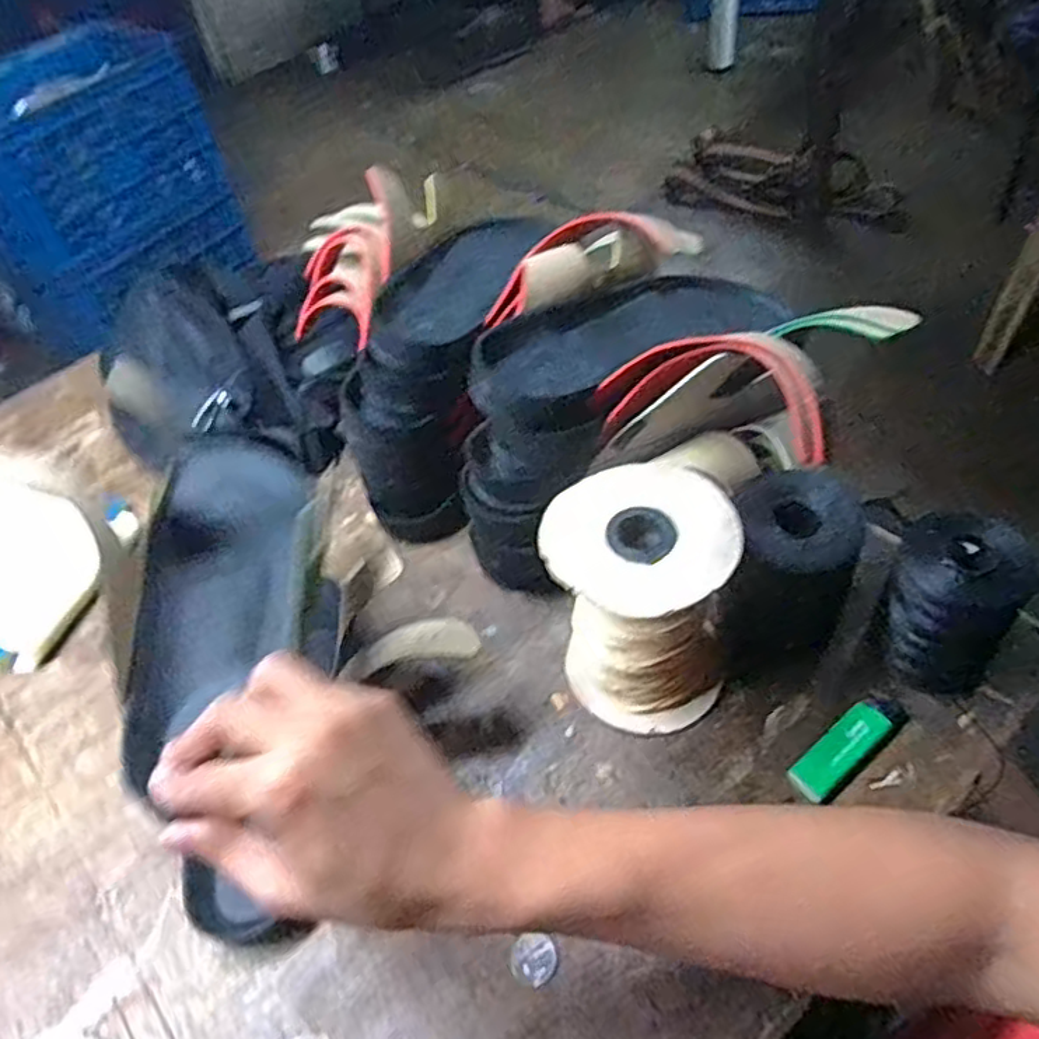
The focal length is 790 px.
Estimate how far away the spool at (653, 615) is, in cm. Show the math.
Opposite edges: (639, 463), (639, 735)
Physical span ≈ 16.6 cm
Span in pixels = 735 - 463 = 272 px
Depth = focal length * physical span / span in pixels = 790 * 16.6 / 272 = 48.2 cm
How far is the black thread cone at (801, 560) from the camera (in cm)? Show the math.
Opposite edges: (799, 469), (768, 671)
Physical span ≈ 13.1 cm
Span in pixels = sqrt((799 - 768)^2 + (671 - 469)^2) = 204 px
Depth = focal length * physical span / span in pixels = 790 * 13.1 / 204 = 50.7 cm
